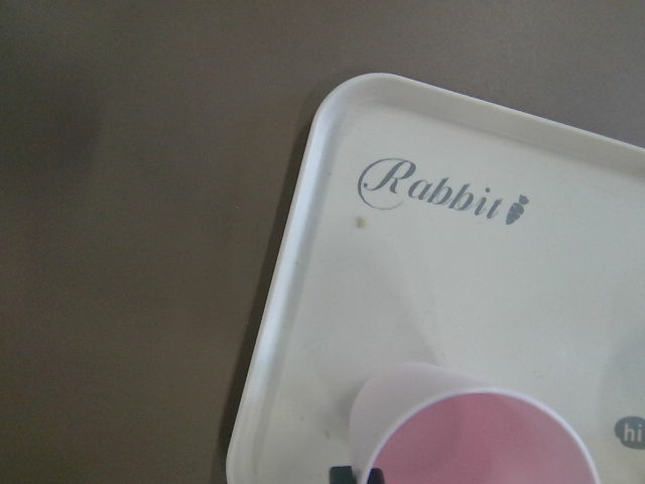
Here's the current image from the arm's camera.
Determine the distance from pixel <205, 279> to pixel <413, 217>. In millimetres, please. 106 mm.
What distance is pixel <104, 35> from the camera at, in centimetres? 22.4 cm.
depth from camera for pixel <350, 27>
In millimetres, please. 237 mm.
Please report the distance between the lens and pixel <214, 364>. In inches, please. 8.7 in.
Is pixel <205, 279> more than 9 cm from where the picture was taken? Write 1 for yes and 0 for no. 1
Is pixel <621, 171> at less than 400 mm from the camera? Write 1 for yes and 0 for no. 1
